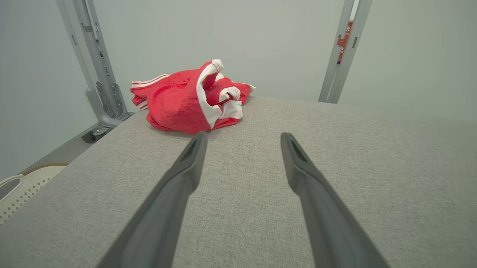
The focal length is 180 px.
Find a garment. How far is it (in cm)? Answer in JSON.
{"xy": [192, 99], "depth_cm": 26.5}
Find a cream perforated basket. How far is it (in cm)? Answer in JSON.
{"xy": [43, 172], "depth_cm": 52.6}
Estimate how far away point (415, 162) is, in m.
0.264
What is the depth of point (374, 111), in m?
0.419
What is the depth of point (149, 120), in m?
0.328
